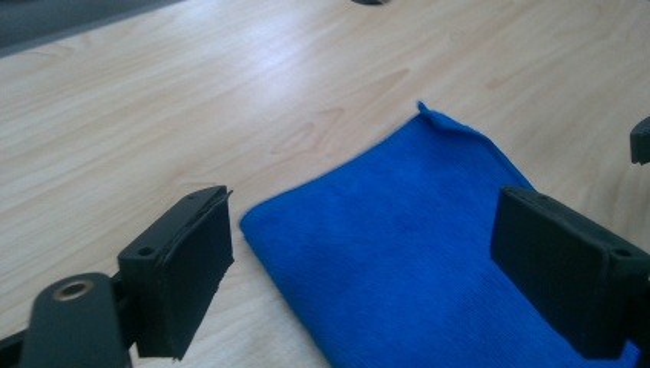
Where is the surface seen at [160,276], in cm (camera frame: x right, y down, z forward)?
(-3.1, 1.7, 6.1)

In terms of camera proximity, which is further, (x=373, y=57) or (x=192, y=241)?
(x=373, y=57)

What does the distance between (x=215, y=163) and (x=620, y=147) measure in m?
0.272

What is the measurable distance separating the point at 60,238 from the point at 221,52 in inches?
6.54

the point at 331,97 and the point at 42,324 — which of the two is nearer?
the point at 42,324

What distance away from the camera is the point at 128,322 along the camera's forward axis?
2.39 inches

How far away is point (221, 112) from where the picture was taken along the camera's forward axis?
22.1 centimetres

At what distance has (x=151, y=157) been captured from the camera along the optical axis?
197 millimetres

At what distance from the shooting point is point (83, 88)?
22.5cm

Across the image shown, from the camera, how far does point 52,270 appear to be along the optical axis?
15.6 centimetres

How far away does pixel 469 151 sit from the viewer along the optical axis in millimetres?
215

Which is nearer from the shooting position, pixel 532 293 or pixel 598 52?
pixel 532 293

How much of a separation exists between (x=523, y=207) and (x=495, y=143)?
0.154 metres

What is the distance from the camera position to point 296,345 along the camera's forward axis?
0.146m

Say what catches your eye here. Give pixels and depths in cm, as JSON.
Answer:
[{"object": "blue cloth", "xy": [399, 246], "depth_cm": 17.4}]

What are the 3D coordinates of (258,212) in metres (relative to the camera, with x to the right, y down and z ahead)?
(-0.036, 0.015, 0.176)

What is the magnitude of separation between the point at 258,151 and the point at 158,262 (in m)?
0.148

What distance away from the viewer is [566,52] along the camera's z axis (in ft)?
0.956
